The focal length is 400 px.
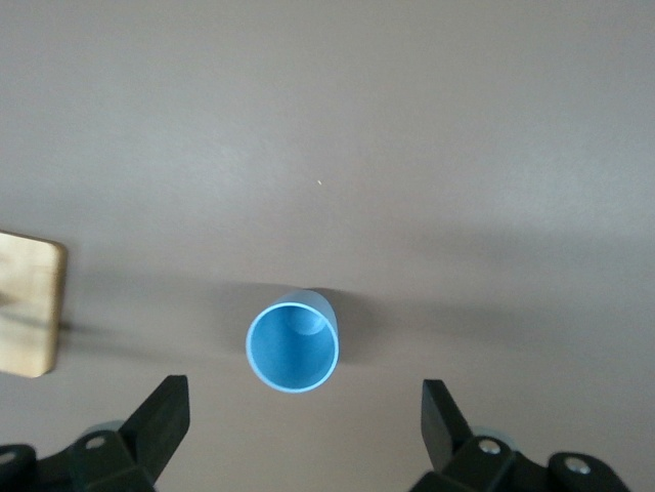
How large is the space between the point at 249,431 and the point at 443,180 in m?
0.355

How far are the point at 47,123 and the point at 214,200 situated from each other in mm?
201

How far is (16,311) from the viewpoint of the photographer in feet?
1.464

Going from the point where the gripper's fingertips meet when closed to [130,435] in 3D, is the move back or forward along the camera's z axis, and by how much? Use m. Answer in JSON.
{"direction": "back", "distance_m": 0.049}

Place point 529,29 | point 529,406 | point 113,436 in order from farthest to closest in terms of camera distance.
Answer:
point 529,406 > point 529,29 > point 113,436

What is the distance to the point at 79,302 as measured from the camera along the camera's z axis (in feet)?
1.479

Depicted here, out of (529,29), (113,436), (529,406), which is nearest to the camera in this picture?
(113,436)

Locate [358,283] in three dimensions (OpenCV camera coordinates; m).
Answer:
(0.030, 0.036, 0.431)

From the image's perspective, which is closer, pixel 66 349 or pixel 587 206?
pixel 587 206

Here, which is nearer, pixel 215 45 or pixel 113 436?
pixel 113 436

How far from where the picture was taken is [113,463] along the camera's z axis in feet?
0.314

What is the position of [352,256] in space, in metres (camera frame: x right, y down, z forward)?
(0.024, 0.007, 0.428)

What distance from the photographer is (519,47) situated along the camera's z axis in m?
0.394

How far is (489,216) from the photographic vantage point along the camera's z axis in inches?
16.33

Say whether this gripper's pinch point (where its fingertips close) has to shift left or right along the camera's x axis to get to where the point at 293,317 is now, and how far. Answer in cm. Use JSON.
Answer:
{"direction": "left", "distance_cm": 3.1}

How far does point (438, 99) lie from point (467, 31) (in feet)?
0.235

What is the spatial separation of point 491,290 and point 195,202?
33.2 centimetres

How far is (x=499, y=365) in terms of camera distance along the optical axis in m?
0.432

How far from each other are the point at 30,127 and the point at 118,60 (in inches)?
4.86

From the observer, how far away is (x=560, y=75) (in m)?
0.395

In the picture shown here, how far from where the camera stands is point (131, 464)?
0.304ft

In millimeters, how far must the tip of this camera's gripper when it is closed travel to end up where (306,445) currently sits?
333

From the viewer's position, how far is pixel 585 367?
427mm

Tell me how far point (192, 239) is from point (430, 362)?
11.57 inches

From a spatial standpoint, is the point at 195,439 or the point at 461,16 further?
the point at 195,439

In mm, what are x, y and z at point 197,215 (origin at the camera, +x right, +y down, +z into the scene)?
(-146, -38, 431)

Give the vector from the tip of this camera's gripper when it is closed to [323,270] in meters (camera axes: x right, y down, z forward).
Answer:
(0.003, -0.041, 0.267)
